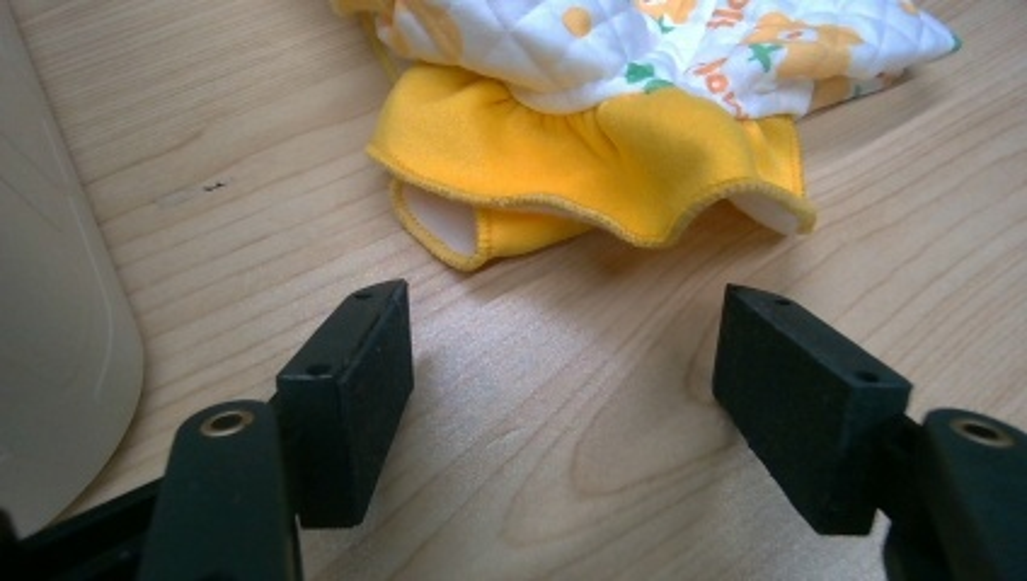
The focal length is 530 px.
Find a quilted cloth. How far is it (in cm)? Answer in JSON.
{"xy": [776, 56], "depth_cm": 12.1}
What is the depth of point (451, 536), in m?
0.094
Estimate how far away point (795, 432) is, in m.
0.073
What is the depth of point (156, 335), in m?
0.112
